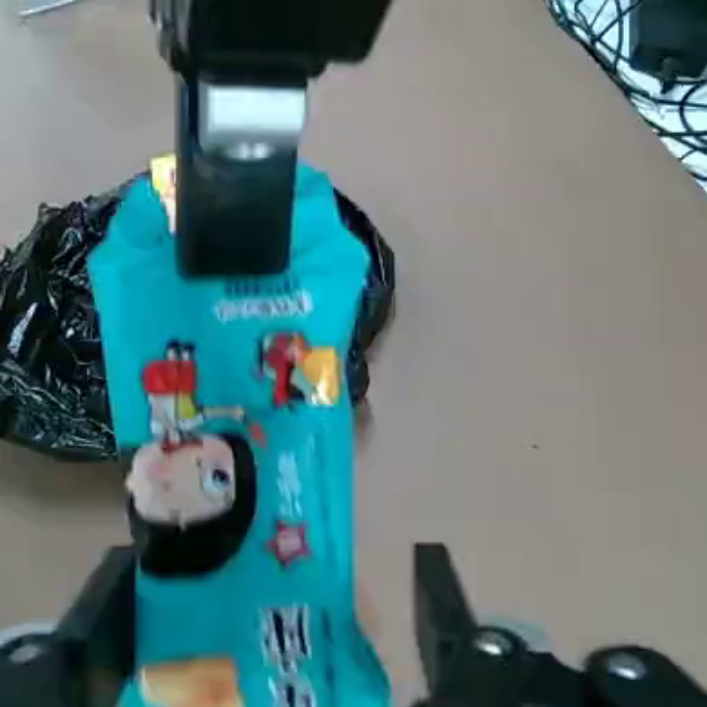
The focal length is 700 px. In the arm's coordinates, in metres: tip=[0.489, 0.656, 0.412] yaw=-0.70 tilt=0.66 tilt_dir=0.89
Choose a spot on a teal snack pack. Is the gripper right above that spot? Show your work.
Teal snack pack: pixel (223, 367)
Where the gripper would land: (283, 566)
Error right in the image ≈ -0.011 m
Error up in the image ≈ 0.033 m
Image right, in the arm's axes = (cos(yaw), sin(yaw)) = (cos(-0.70), sin(-0.70)) = (0.765, -0.644)
Image up, in the arm's axes = (-sin(yaw), cos(yaw)) = (0.644, 0.765)
Move = error right * image right + error up * image up = -0.011 * (0.765, -0.644) + 0.033 * (0.644, 0.765) = (0.013, 0.032) m
Target = tip + move = (0.489, 0.656) + (0.013, 0.032) = (0.502, 0.688) m
Length of the move = sqrt(0.013^2 + 0.032^2) = 0.035 m
Lined up (within 0.02 m)? 0.035 >= 0.02, so no
